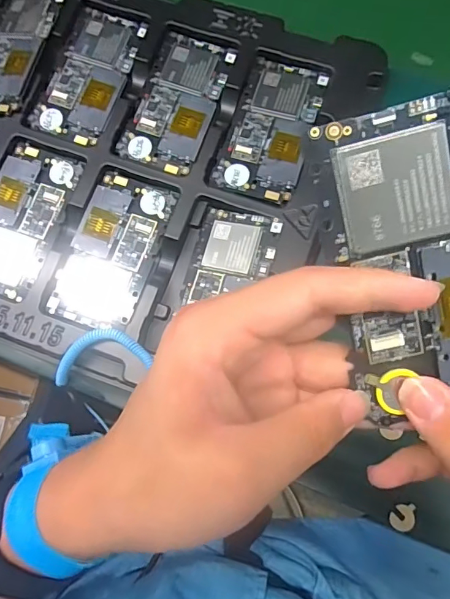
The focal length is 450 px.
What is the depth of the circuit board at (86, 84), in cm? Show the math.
Opposite edges: (118, 15), (61, 136)
Real size ≈ 11.8 cm
Size in pixels = √((118 − 61)² + (136 − 15)²) = 134 px
Distance from the camera = focal length × real size ÷ size in pixels = 450 × 11.8 ÷ 134 = 39.6 cm
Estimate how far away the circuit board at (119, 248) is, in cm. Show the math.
Opposite edges: (137, 178), (79, 325)
Real size ≈ 12.7 cm
Size in pixels = √((137 − 79)² + (325 − 178)²) = 158 px
Distance from the camera = focal length × real size ÷ size in pixels = 450 × 12.7 ÷ 158 = 36.2 cm
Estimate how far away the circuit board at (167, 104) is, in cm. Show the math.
Opposite edges: (200, 40), (150, 165)
Real size ≈ 11.6 cm
Size in pixels = √((200 − 150)² + (165 − 40)²) = 135 px
Distance from the camera = focal length × real size ÷ size in pixels = 450 × 11.6 ÷ 135 = 38.7 cm
